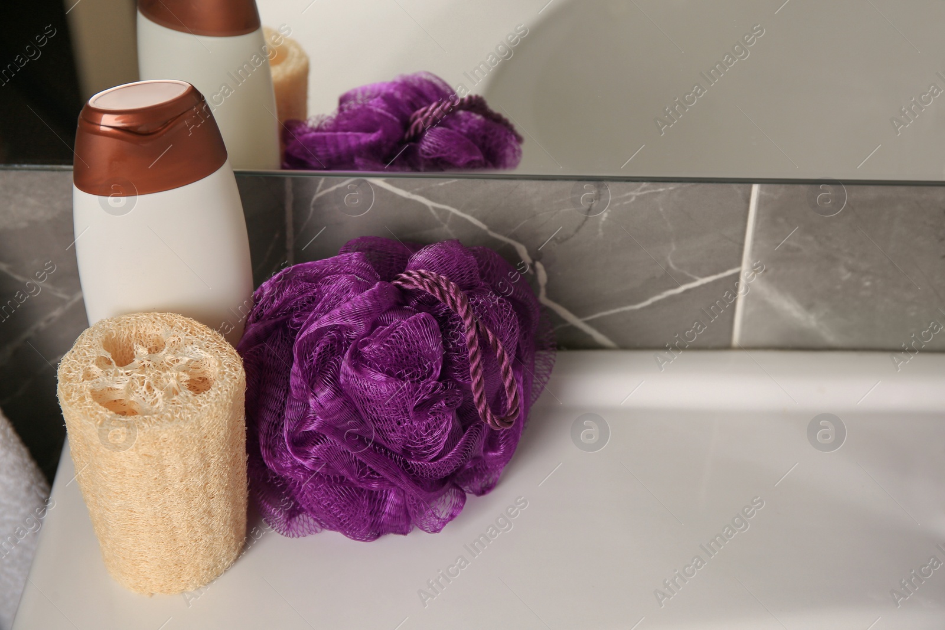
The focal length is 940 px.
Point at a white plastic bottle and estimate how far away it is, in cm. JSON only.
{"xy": [158, 209], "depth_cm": 35.9}
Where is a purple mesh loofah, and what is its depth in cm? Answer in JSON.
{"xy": [387, 384], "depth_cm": 36.9}
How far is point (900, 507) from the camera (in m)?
0.429
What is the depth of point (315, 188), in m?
0.460
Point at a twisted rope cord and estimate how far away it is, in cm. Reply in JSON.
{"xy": [472, 343], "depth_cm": 38.1}
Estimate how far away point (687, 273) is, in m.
0.490
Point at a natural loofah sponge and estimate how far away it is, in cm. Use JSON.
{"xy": [158, 447], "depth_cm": 33.0}
